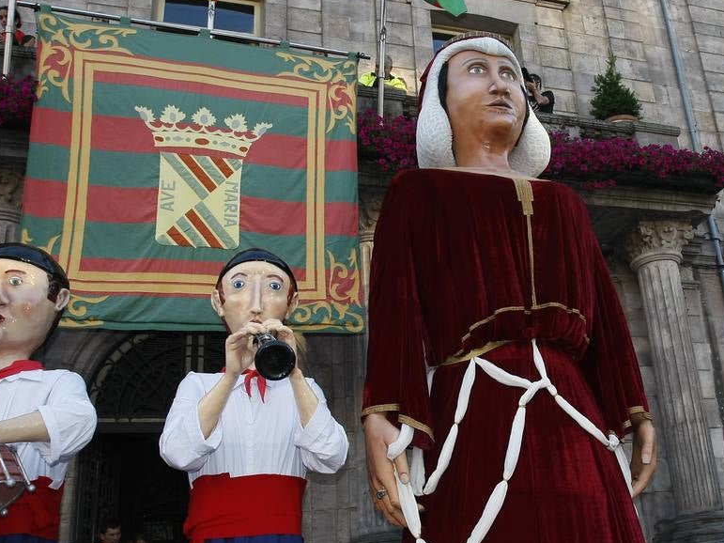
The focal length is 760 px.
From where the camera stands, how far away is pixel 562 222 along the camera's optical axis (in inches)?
112

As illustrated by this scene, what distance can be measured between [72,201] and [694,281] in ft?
25.3

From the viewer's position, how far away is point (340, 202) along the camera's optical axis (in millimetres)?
7661

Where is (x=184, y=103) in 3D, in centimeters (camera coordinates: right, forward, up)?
(-170, 782, 163)

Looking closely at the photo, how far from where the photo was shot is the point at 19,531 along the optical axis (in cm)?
284

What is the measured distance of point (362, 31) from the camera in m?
10.7

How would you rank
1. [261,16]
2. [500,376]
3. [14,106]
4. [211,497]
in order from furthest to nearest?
[261,16]
[14,106]
[211,497]
[500,376]

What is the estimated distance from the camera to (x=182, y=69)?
312 inches

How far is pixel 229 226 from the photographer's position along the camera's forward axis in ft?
24.3

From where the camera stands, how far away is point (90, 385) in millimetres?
8333

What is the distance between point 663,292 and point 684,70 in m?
4.75

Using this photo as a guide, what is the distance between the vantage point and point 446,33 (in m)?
11.7

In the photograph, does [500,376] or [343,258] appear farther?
[343,258]

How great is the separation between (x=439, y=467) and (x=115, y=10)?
9.18 metres

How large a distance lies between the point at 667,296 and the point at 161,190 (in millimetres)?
5890

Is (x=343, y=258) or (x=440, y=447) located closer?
(x=440, y=447)

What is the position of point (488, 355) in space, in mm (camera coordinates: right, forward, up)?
(437, 2556, -290)

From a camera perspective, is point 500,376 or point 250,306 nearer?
point 500,376

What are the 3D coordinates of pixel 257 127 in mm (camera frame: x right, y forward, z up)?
(-1011, 7869, 1431)

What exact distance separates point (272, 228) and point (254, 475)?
15.3 ft

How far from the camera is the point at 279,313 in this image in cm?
338

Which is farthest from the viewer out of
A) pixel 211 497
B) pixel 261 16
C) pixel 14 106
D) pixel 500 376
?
pixel 261 16

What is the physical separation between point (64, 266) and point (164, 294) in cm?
87
